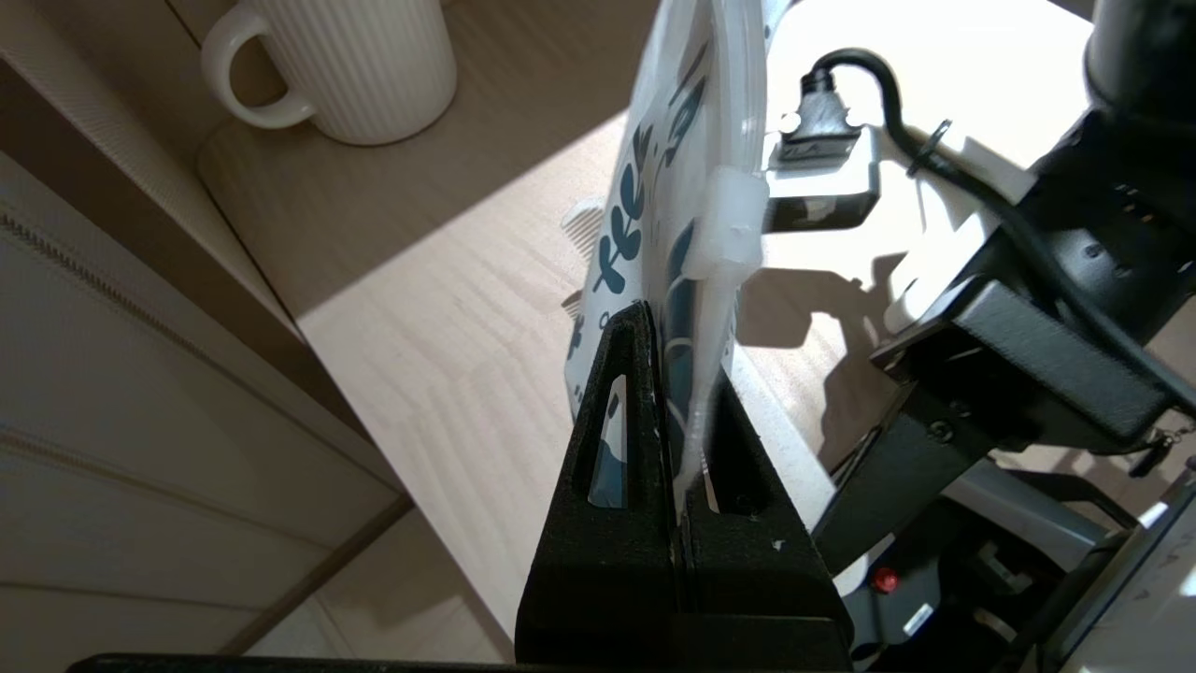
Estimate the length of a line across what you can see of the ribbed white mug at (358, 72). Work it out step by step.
Actual size ≈ 12.1 cm
Endpoints: (203, 72), (455, 72)
Size in pixels = 455 - 203 = 252 px
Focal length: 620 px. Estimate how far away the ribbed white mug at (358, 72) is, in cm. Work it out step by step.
Distance from the camera = focal length × actual size / size in pixels = 620 × 12.1 / 252 = 29.8 cm
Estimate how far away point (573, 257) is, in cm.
29.5
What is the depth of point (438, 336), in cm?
28.4
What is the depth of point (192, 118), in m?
0.345
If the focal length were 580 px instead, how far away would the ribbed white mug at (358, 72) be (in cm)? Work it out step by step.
Distance from the camera = focal length × actual size / size in pixels = 580 × 12.1 / 252 = 27.8 cm
